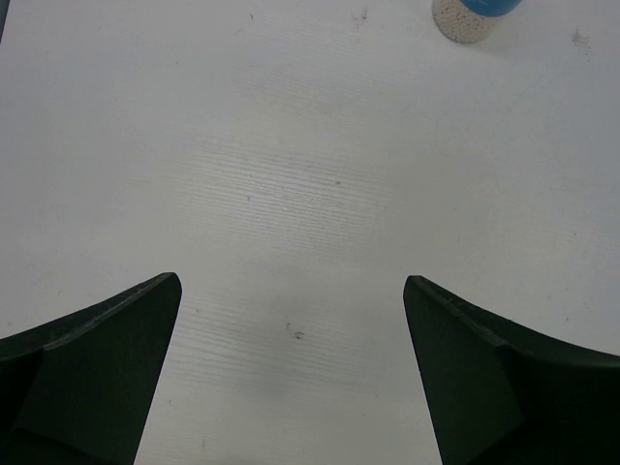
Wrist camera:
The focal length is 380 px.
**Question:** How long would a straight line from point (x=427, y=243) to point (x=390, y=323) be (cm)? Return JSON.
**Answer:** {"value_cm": 7.2}

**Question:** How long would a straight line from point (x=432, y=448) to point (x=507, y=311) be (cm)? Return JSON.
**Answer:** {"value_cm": 12.9}

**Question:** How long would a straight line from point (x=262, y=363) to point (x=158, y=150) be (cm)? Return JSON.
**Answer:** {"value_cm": 19.0}

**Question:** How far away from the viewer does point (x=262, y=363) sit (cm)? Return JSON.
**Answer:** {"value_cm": 30.3}

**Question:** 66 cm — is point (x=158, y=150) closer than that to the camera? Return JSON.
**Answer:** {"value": true}

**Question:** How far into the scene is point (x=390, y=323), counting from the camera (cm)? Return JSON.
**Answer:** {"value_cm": 31.1}

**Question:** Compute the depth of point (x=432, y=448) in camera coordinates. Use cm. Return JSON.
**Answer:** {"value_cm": 31.0}

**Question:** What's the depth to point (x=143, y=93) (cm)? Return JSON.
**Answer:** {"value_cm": 30.4}

